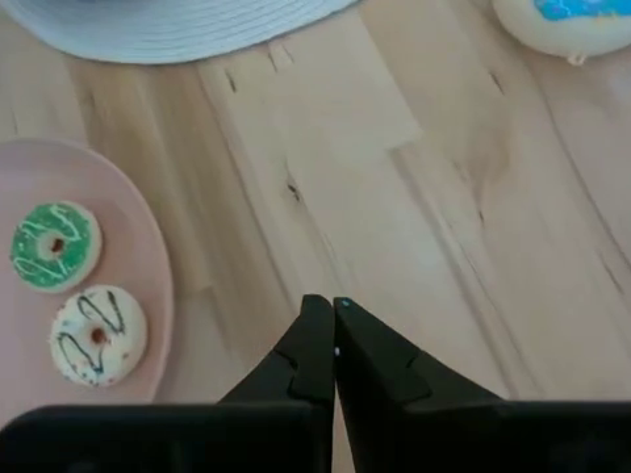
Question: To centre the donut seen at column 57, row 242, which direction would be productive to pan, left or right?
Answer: Left.

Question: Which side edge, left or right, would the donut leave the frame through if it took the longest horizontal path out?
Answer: Right.

